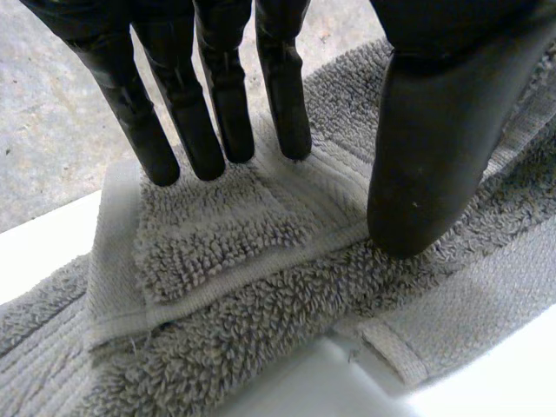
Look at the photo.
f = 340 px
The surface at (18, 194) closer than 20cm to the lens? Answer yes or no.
no
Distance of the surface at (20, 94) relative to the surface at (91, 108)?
8.9cm
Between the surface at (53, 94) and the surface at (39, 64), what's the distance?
4.1cm
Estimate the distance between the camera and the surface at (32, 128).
48.9cm
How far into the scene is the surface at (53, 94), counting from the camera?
49.6cm
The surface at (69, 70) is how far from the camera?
50.2cm
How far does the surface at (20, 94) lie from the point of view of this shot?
47.6cm
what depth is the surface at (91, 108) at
52.6cm
